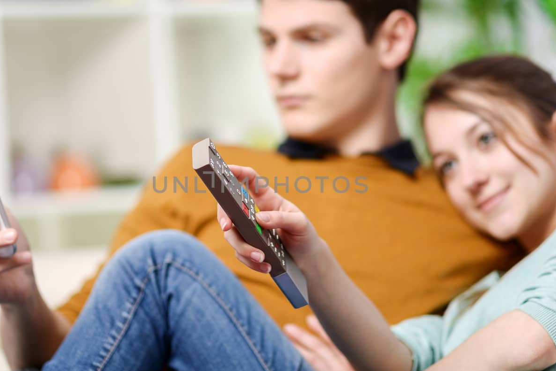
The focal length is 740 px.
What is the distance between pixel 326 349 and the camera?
106cm

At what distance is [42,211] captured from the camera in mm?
2358

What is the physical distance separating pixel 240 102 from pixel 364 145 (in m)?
1.51

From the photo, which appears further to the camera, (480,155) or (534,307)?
(480,155)

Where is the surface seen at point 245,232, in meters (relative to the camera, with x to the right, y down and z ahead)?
(-0.03, 0.04, 0.69)

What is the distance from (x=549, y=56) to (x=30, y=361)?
2017mm

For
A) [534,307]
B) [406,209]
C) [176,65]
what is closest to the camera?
[534,307]

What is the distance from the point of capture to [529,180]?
1111 mm

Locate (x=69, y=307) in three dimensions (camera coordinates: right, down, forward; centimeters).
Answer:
(-32, 19, 112)

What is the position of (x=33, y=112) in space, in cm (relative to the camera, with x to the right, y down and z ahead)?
(-89, -27, 269)

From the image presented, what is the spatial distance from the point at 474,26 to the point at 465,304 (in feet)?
5.26

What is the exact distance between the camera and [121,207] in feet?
8.15

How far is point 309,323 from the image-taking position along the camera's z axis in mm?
1100

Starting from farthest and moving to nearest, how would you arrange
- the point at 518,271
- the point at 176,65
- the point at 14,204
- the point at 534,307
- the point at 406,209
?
the point at 176,65 > the point at 14,204 > the point at 406,209 > the point at 518,271 > the point at 534,307

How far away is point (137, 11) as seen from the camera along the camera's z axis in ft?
8.03

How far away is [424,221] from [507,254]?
0.50 ft

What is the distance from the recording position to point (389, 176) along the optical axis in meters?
1.30

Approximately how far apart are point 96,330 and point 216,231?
1.19 feet

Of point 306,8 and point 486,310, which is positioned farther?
point 306,8

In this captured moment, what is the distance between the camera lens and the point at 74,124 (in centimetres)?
270

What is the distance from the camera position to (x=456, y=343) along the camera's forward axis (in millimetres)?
1024

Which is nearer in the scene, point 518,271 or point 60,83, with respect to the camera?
point 518,271

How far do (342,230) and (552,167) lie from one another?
0.33 metres
